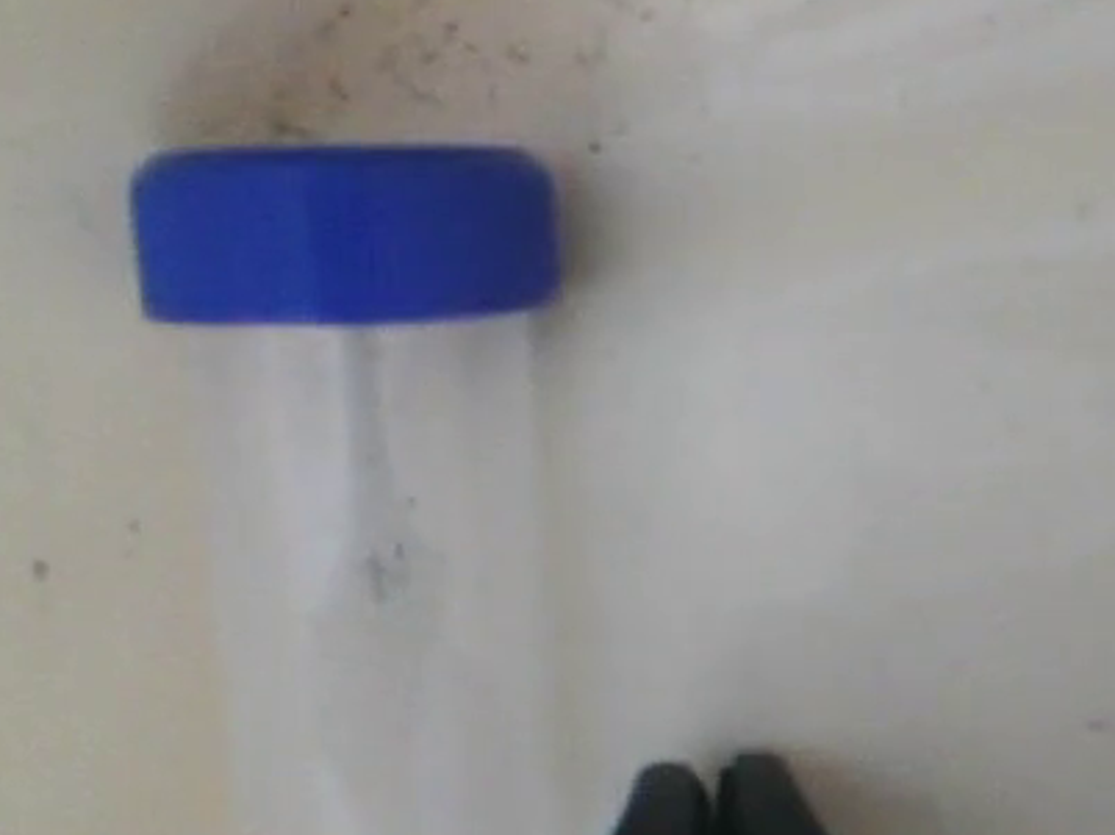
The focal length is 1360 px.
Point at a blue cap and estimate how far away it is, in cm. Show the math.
Pixel: (251, 234)
Edge pixels: (137, 235), (556, 235)
Apparent size = 556 − 137 = 419 px
Actual size ≈ 3.1 cm
Distance from the camera = focal length × actual size ÷ apparent size = 1360 × 3.1 ÷ 419 = 10.1 cm
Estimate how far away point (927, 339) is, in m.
0.107
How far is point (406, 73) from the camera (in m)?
0.118
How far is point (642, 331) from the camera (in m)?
0.115
